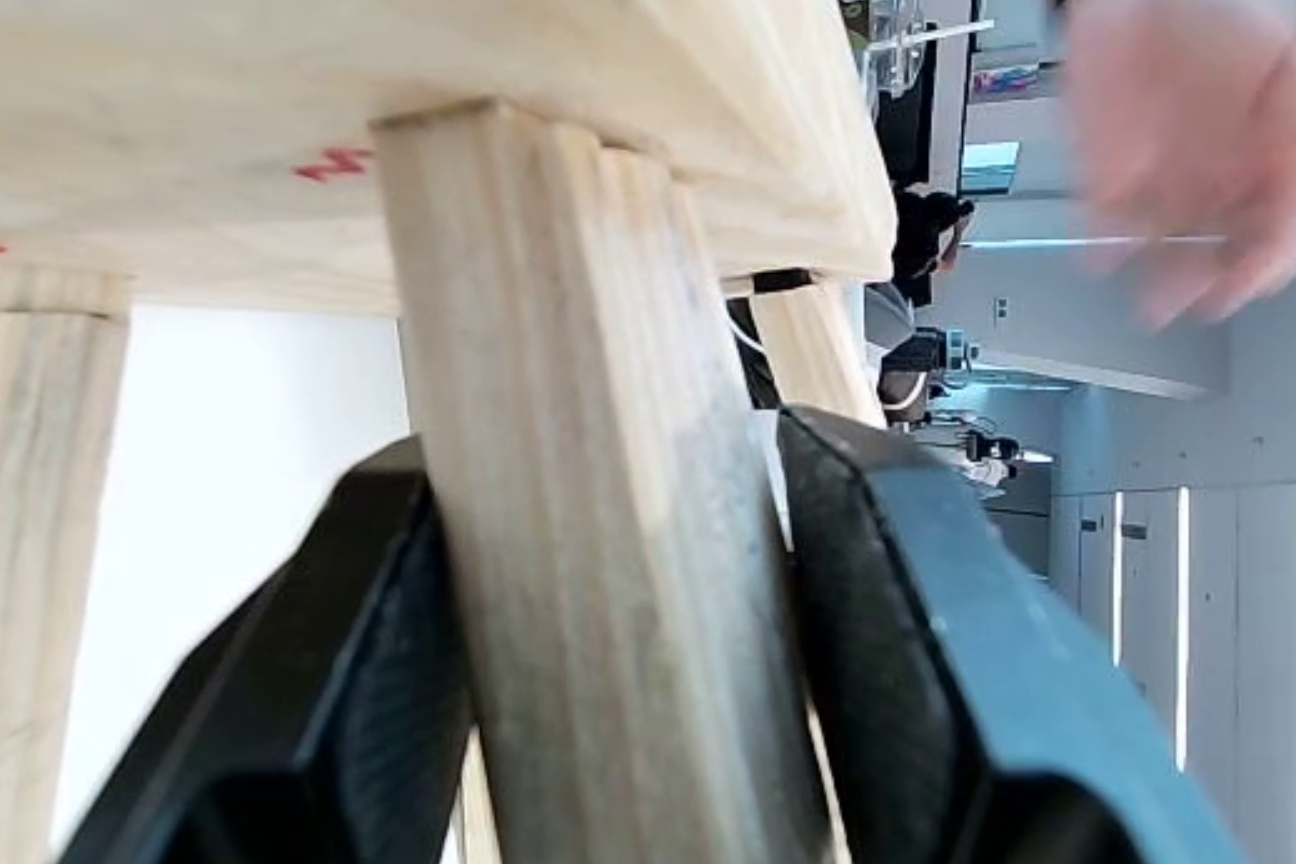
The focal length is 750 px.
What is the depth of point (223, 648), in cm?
5.9
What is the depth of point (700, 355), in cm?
7.6
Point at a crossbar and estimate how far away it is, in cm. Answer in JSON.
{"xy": [598, 563], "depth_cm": 6.3}
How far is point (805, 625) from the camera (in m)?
0.08
